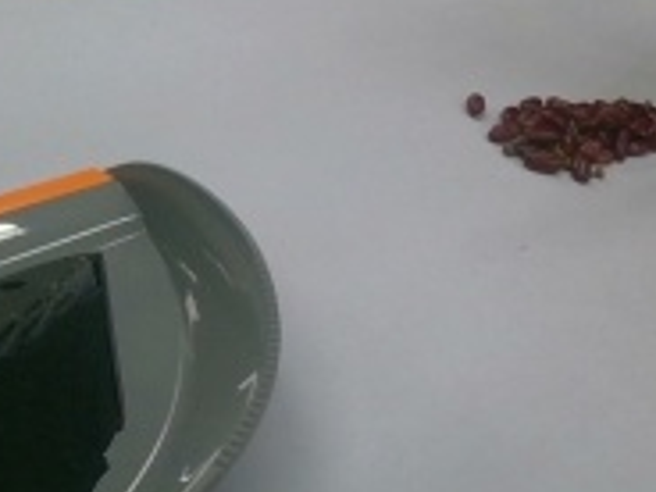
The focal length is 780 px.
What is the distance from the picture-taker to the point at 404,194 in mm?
291

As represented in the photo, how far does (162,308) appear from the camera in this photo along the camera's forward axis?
0.750ft

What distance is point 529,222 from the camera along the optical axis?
0.933 feet

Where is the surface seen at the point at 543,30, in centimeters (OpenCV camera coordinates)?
(12.5, -12.5, 43.9)

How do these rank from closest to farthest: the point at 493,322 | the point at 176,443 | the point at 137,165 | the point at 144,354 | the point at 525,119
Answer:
the point at 176,443 < the point at 144,354 < the point at 493,322 < the point at 137,165 < the point at 525,119

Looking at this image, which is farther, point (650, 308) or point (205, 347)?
point (650, 308)

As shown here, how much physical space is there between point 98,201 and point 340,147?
9.9cm

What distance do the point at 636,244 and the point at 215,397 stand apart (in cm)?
17.1

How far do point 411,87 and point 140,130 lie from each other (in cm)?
12.7

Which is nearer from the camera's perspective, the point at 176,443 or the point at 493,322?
the point at 176,443

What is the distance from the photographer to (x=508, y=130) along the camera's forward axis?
1.101 feet

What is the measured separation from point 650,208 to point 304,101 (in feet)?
0.498

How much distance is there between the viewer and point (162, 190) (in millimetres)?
248

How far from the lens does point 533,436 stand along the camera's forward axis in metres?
0.205

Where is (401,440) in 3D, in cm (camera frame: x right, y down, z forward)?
(1.9, 5.1, 20.1)

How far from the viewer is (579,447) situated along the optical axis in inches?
8.00

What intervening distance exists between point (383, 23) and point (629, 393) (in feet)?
0.863

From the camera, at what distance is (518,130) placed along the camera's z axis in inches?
13.26

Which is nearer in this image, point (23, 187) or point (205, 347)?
point (205, 347)

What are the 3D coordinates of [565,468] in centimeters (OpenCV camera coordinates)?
(6.3, 5.9, 19.7)

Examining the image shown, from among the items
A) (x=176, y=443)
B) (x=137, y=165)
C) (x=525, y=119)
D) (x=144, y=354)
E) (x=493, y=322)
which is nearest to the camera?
(x=176, y=443)

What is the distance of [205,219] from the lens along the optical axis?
233 mm

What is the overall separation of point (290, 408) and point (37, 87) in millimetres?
186
